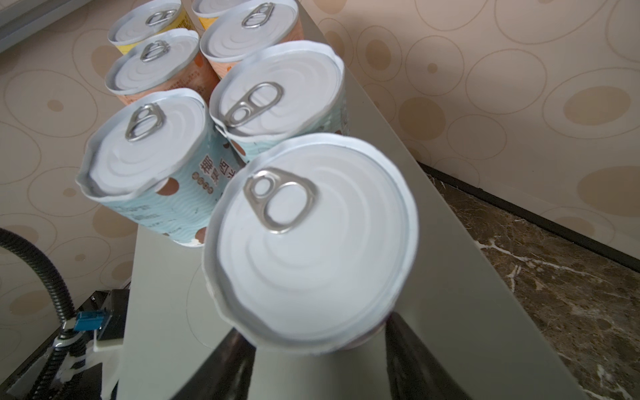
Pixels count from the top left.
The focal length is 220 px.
Prompt: The pink can near x=312, y=242 — depth in mm?
Response: 75 mm.

Prompt: How far away from the viewer does the spot at pixel x=93, y=130 sit in mm?
Response: 437 mm.

Prompt: Who is nearer to the camera, the spot at pixel x=456, y=149 or the spot at pixel x=251, y=144?
Response: The spot at pixel x=251, y=144.

Prompt: From where this photo was taken, how far away is the spot at pixel x=426, y=45 in mm?
Response: 385 mm.

Prompt: Depth of the spot at pixel x=528, y=166 from the viewer in mm?
Response: 418 mm.

